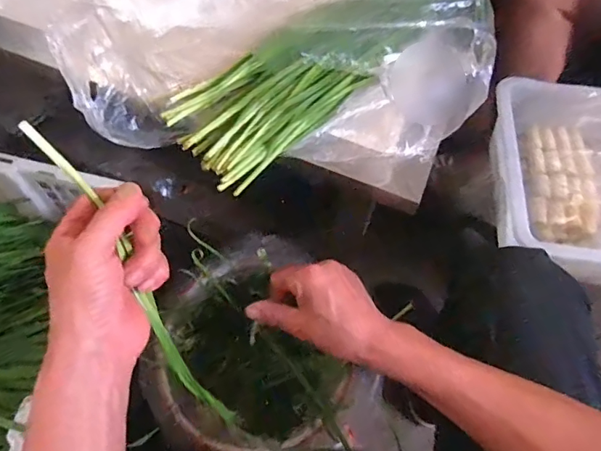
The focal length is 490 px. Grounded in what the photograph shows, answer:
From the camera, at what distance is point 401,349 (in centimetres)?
40.5

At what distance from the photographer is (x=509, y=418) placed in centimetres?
37.6

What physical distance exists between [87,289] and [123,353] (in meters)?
0.050

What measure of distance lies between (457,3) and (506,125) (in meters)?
0.200

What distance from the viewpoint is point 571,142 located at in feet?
2.234

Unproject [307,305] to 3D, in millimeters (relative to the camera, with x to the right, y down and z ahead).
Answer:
(6, 70, 427)

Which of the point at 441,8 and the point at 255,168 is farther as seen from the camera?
the point at 441,8

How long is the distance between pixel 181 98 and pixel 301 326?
0.232 meters

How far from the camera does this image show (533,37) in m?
0.716

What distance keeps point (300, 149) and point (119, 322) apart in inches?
8.69

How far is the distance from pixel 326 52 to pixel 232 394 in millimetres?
444

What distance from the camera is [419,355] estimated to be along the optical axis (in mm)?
401

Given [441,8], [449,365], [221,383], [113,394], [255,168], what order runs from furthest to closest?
[221,383] > [441,8] > [255,168] > [449,365] > [113,394]

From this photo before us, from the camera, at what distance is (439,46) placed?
47.4 centimetres

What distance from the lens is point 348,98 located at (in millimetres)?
468

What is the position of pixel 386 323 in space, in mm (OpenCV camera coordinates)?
(75, 85, 430)

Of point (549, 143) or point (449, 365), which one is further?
point (549, 143)

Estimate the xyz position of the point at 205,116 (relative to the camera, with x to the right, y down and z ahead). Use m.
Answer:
(-0.092, -0.106, 0.469)

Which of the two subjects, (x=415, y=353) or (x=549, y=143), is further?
(x=549, y=143)

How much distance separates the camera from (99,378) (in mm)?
303

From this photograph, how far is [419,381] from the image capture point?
1.310 ft

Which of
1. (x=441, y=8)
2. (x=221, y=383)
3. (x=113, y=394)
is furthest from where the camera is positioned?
(x=221, y=383)
